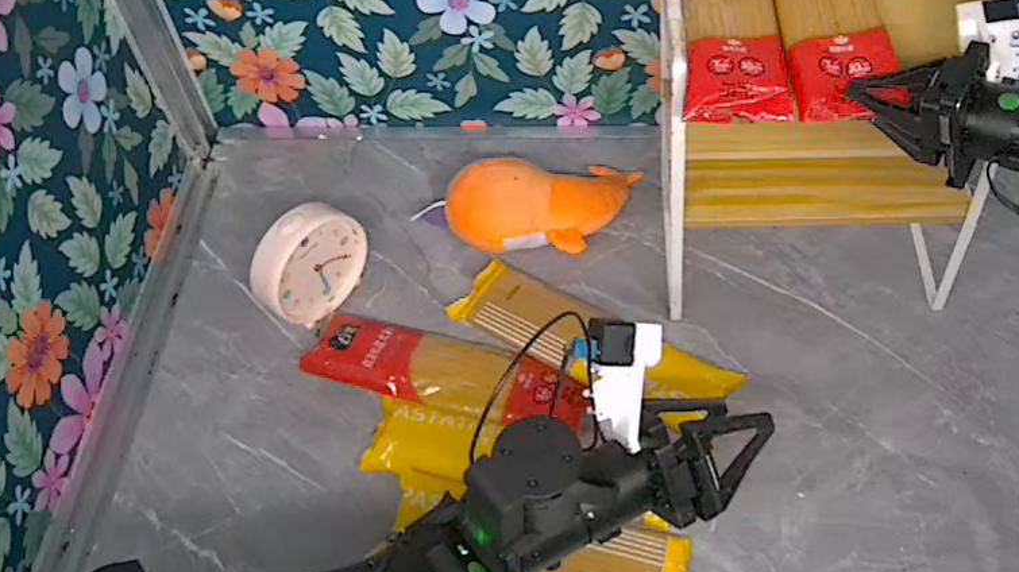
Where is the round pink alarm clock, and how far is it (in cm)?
(309, 259), 100.8 cm
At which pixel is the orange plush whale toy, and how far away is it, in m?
(505, 203), 1.070 m
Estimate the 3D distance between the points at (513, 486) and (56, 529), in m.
0.629
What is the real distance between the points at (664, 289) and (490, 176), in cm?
23.0
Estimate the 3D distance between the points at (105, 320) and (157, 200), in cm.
17.8
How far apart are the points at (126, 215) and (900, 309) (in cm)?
87.5
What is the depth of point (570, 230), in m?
1.086
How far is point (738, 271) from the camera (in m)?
1.102
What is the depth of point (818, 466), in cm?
95.9
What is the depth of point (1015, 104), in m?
0.696
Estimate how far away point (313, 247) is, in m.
1.011
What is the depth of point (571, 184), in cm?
110.3
